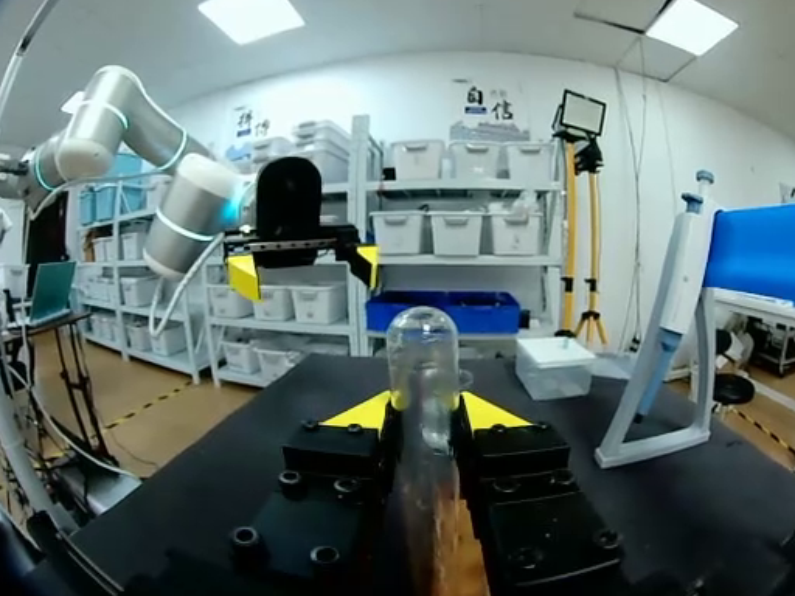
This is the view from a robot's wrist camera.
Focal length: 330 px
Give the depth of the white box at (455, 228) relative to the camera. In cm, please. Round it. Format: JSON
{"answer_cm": 169}
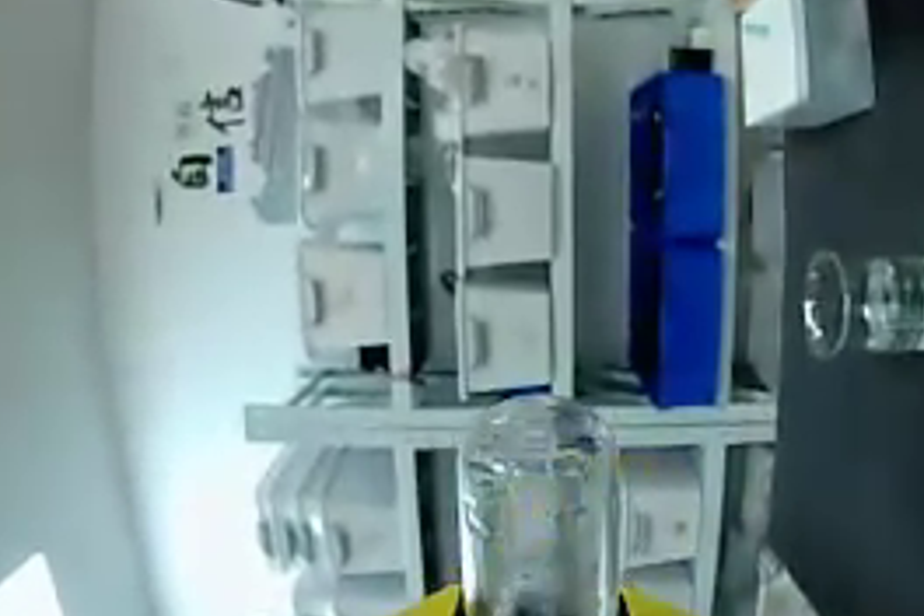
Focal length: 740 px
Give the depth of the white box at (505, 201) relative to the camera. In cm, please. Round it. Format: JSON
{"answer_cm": 174}
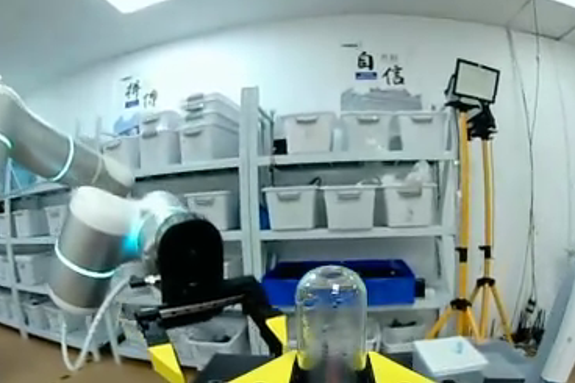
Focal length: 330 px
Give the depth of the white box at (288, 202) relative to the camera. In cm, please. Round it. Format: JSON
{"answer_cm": 175}
